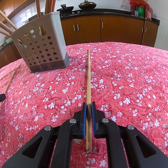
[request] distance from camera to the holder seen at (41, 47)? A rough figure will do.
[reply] 16 cm.
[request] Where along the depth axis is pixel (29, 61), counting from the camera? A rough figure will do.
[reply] 19 cm.
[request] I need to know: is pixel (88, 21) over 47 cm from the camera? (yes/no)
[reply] Yes.
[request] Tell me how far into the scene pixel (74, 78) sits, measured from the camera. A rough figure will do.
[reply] 17 cm.
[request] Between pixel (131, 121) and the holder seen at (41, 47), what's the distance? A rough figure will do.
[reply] 23 cm.
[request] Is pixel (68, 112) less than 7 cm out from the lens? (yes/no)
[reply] No.
